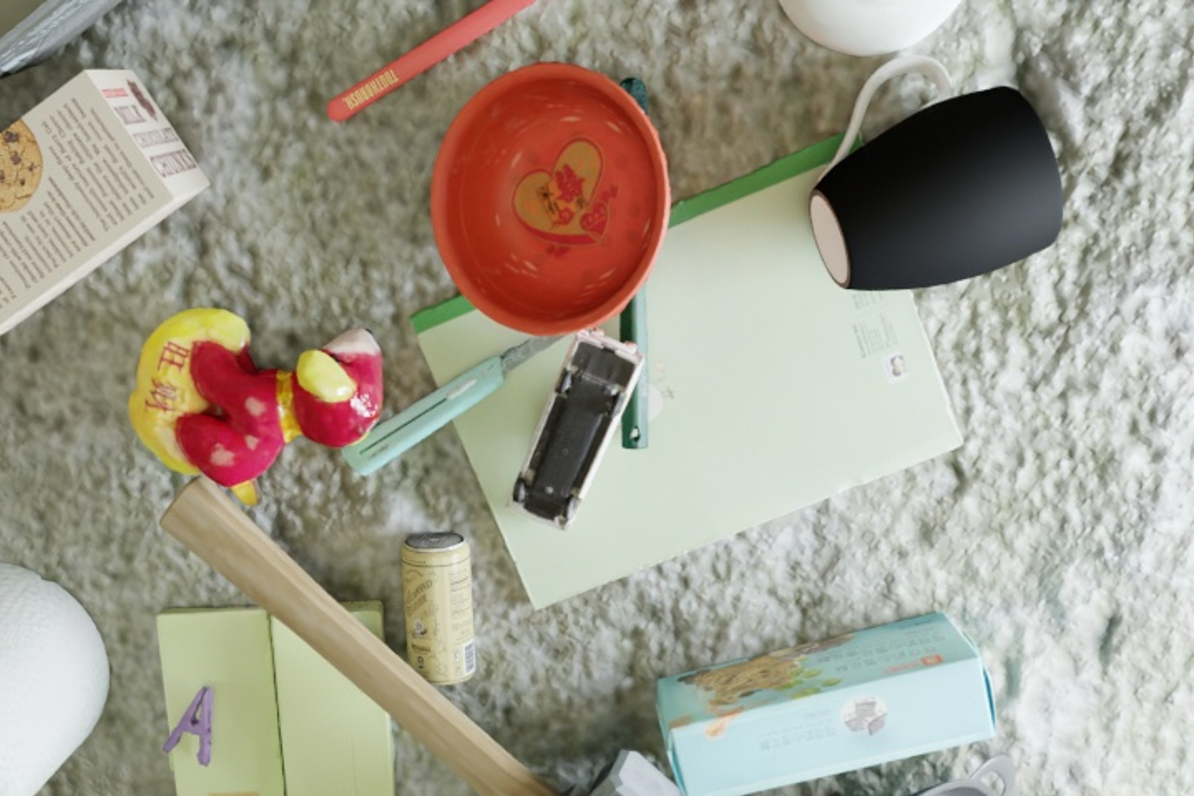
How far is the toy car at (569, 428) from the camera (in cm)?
81.0
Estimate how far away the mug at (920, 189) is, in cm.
75.1
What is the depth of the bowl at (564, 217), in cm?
76.4
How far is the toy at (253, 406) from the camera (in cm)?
81.1
